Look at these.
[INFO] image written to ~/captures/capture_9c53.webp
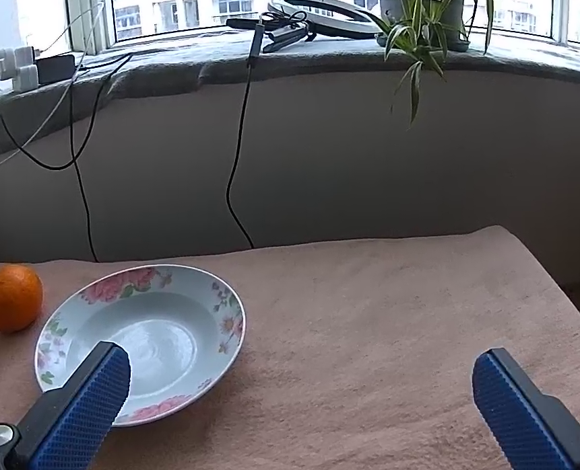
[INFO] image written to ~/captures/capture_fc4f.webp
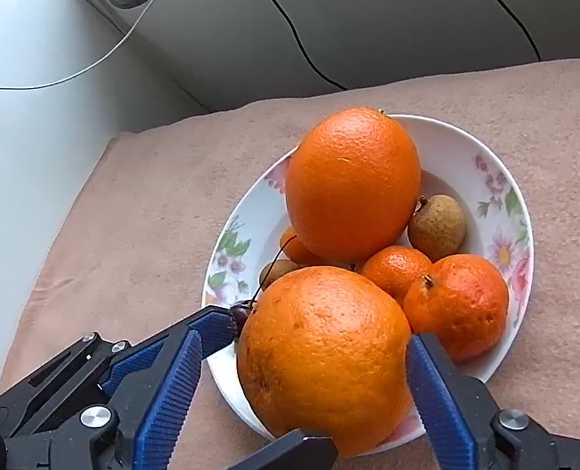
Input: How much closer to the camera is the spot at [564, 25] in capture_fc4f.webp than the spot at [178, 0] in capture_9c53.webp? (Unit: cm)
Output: 83.8 cm
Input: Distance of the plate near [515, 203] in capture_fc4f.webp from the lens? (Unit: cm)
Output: around 15.8 cm
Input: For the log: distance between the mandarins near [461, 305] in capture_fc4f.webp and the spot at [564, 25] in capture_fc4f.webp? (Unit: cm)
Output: around 32.9 cm
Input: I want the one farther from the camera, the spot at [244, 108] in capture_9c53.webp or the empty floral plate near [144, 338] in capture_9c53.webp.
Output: the spot at [244, 108] in capture_9c53.webp
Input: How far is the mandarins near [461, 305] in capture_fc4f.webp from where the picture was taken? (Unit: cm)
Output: around 12.8 cm
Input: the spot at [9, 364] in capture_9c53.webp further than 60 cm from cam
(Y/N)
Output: N
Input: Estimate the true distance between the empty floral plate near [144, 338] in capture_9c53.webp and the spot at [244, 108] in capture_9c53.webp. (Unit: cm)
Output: around 28.3 cm
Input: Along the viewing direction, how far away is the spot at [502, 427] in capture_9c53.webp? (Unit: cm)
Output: around 8.4 cm
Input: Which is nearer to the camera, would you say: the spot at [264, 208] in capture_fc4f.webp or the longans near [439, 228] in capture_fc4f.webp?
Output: the longans near [439, 228] in capture_fc4f.webp
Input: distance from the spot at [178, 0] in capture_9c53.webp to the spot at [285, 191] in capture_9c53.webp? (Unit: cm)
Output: around 94.3 cm
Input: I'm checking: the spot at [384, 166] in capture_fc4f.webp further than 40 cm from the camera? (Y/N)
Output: N
